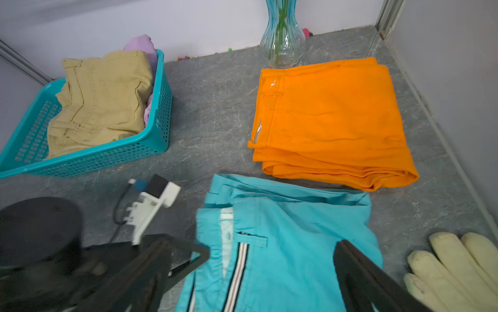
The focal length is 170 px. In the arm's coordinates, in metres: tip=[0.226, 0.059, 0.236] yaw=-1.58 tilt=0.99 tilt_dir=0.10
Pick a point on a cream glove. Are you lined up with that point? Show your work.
Cream glove: at (452, 265)
Going straight down, the gripper lands at: (273, 258)
Gap right in the image ~ 0.250 m
Gap up in the image ~ -0.006 m
Image right, in the arm's axes = (cos(yaw), sin(yaw)) = (cos(-1.58), sin(-1.58)) = (-0.009, -1.000)
Image up, in the arm's axes = (-sin(yaw), cos(yaw)) = (1.000, -0.009)
Move = gap right * image right + gap up * image up = 0.250 * (-0.009, -1.000) + (-0.006) * (1.000, -0.009) = (-0.008, -0.250) m
Target = tip + move = (0.226, 0.059) + (-0.008, -0.250) = (0.218, -0.191) m
Length of the move = sqrt((-0.008)**2 + (-0.250)**2) = 0.250 m
Lined up (within 0.02 m)? 0.250 >= 0.02, so no
